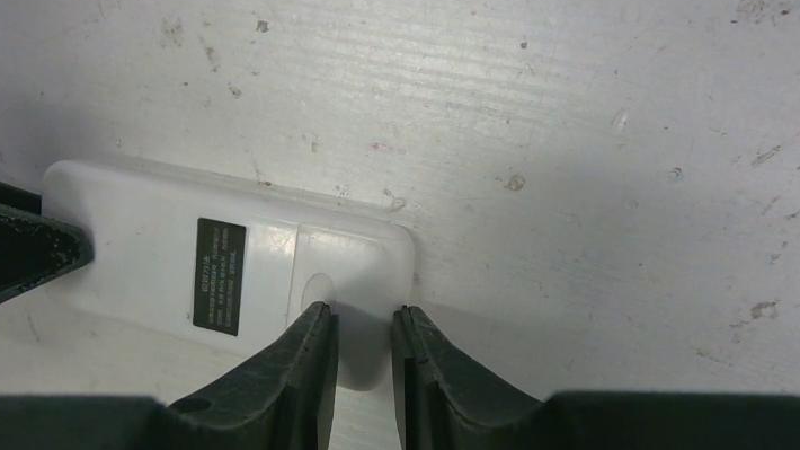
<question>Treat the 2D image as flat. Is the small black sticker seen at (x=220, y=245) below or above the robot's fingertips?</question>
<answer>The small black sticker seen at (x=220, y=245) appears above the robot's fingertips in the 2D image.</answer>
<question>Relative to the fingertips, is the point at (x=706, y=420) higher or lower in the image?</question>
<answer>The point at (x=706, y=420) is lower in the image.</answer>
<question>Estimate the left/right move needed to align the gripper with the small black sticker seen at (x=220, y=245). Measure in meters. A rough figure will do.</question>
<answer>Close to 0.05 m left.</answer>
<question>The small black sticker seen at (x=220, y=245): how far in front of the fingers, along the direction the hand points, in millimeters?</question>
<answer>The small black sticker seen at (x=220, y=245): 20 mm.</answer>
